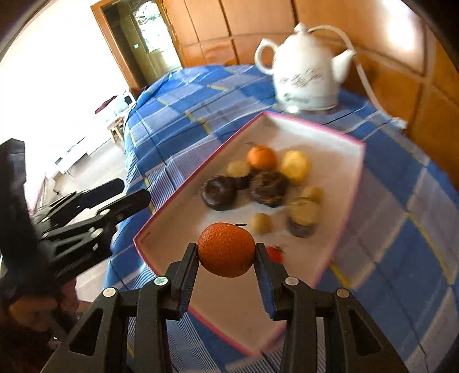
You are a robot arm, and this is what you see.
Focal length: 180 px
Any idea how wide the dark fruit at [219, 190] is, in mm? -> around 43 millimetres
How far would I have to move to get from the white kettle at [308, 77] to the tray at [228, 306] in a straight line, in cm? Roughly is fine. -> around 38 centimetres
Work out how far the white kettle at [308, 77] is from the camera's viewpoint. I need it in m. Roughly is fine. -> around 0.24 metres
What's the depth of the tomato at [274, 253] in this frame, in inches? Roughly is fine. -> around 6 inches
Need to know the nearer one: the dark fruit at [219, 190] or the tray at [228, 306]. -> the tray
